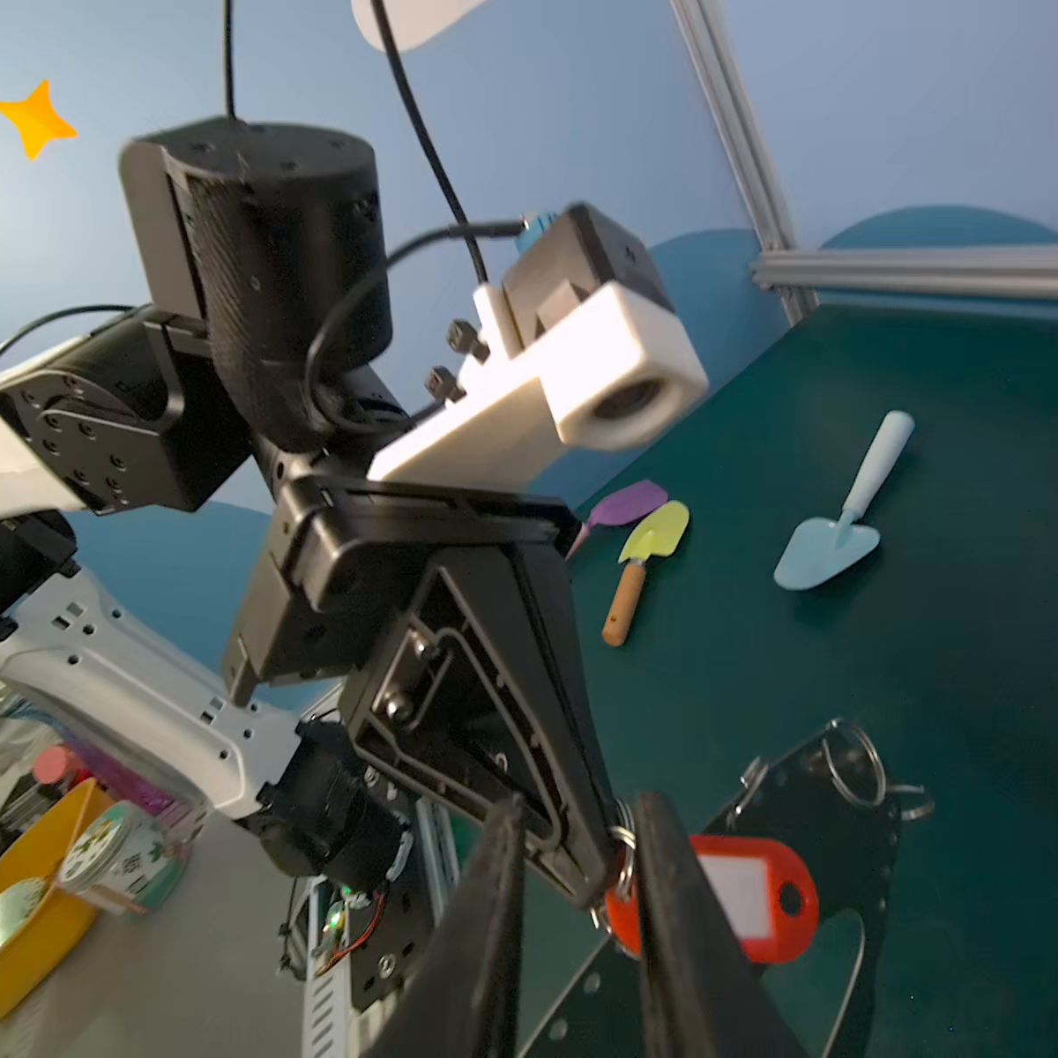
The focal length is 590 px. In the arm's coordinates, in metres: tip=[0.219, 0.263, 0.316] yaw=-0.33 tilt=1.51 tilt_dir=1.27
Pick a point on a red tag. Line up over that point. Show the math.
Red tag: pixel (759, 875)
Spot straight below the gripper: below the picture
Error right in the picture ≈ 0.017 m
Error up in the picture ≈ 0.012 m
Picture right, in the arm's axes = (cos(yaw), sin(yaw)) = (cos(-0.33), sin(-0.33)) = (0.946, -0.324)
Picture up, in the arm's axes = (-sin(yaw), cos(yaw)) = (0.324, 0.946)
Move = error right * picture right + error up * picture up = 0.017 * (0.946, -0.324) + 0.012 * (0.324, 0.946) = (0.020, 0.006) m
Target = tip + move = (0.219, 0.263) + (0.020, 0.006) = (0.239, 0.269) m
Distance to move = sqrt(0.020^2 + 0.006^2) = 0.021 m
Lined up already (within 0.02 m)? 0.021 >= 0.02, so no
